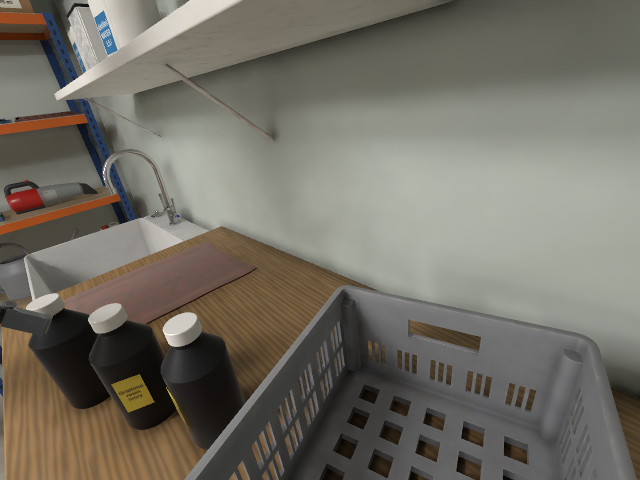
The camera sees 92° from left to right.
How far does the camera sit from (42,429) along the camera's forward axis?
501mm

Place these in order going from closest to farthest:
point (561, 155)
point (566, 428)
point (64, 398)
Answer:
point (566, 428), point (561, 155), point (64, 398)

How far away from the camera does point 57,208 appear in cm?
161.7

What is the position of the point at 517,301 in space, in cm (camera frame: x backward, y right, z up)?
(-50.2, 32.1, -10.0)

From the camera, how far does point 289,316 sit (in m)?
0.68

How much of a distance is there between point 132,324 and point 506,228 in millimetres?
576

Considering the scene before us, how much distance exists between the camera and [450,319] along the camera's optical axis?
39.3 centimetres

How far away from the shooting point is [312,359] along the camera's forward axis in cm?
39.8

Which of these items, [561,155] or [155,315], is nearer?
[561,155]

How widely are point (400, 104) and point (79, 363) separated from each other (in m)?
0.67

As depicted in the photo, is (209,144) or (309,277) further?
(209,144)

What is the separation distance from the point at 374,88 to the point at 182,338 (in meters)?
0.49

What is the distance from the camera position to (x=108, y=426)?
1.612 feet

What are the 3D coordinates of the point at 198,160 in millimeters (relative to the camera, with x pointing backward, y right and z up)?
(-1153, -454, 297)

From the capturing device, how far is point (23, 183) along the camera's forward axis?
1.60m

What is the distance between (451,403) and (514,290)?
0.673ft

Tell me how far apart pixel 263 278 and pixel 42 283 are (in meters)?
1.11

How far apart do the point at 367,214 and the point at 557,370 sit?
40.7 cm

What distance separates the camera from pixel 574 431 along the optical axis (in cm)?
32.2

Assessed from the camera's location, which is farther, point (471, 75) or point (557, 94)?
point (471, 75)

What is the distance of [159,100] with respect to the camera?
1.19m

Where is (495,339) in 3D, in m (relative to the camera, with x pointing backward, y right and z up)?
(-0.375, 0.213, -0.121)

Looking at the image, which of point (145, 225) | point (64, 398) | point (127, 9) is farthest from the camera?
point (145, 225)
